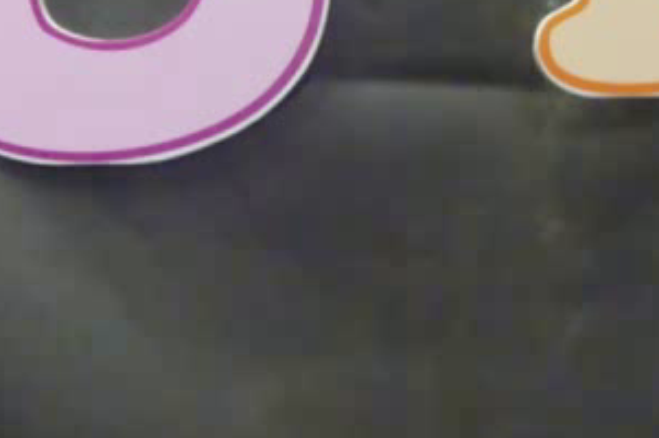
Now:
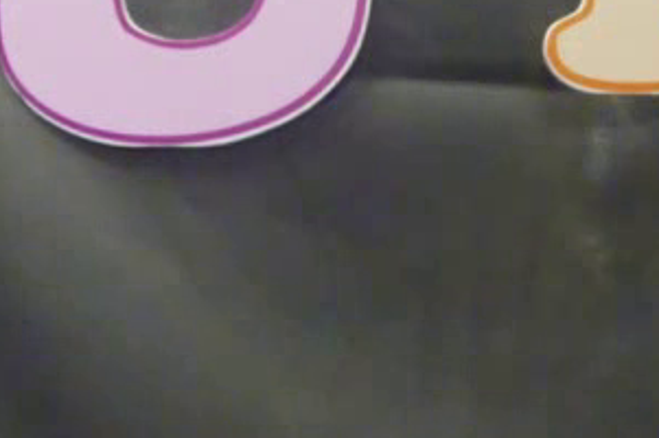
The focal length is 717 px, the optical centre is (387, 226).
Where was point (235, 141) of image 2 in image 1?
[178, 154]
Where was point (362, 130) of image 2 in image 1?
[325, 138]
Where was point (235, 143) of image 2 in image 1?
[178, 157]
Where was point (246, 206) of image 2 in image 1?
[192, 228]
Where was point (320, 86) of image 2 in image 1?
[275, 88]
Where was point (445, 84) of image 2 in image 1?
[419, 85]
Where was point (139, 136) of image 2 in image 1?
[66, 153]
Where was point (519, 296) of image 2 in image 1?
[503, 319]
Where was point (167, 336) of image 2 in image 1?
[112, 373]
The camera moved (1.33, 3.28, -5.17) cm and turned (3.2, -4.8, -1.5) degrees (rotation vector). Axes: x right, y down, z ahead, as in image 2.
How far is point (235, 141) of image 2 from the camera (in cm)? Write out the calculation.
Match in image 1: (178, 154)
Lens distortion: too large to triangulate
Depth: about 41.5 cm
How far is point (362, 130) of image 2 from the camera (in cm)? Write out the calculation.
Match in image 1: (325, 138)
Lens distortion: too large to triangulate
Depth: about 41.1 cm
